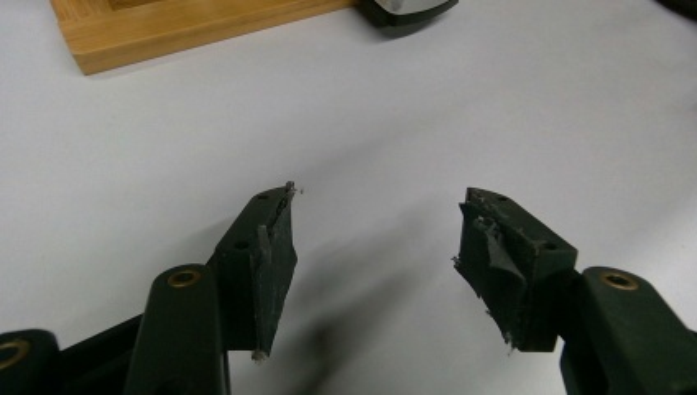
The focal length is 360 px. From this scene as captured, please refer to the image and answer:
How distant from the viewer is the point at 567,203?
6.13 inches

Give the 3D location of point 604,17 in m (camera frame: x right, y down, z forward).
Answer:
(0.167, -0.118, 0.231)

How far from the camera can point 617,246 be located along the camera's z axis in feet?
0.492

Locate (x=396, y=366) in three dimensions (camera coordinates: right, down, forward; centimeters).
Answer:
(1.5, 5.4, 11.3)

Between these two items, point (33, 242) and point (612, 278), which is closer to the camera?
point (612, 278)

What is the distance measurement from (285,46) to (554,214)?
0.143 m

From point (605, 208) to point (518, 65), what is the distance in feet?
0.286

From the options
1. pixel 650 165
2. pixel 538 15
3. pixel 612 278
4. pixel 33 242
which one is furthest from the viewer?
pixel 538 15

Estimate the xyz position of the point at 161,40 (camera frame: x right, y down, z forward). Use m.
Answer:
(-0.078, -0.065, 0.147)

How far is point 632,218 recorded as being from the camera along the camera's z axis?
158 mm

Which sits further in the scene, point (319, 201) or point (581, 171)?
point (581, 171)

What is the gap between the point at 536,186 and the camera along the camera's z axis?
0.514 ft

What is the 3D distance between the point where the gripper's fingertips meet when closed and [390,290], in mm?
28

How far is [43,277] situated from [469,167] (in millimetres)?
157

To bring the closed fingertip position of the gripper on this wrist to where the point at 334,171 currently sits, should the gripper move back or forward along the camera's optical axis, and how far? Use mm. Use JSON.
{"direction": "forward", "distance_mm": 28}

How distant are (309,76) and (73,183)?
0.330ft

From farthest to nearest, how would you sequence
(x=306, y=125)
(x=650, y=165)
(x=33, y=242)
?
(x=650, y=165), (x=306, y=125), (x=33, y=242)

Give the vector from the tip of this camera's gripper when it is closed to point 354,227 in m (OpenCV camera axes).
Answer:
(-0.008, 0.004, 0.019)

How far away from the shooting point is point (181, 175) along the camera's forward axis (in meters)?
0.130

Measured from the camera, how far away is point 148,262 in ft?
0.376

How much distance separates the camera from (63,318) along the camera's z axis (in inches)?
4.07

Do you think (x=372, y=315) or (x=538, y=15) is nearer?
(x=372, y=315)

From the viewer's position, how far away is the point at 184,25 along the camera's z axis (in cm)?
15.0

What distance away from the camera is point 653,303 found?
0.200ft

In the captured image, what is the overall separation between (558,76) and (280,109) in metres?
0.153

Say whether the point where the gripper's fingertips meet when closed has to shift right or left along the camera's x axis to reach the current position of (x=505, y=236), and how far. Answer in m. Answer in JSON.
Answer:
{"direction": "right", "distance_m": 0.026}
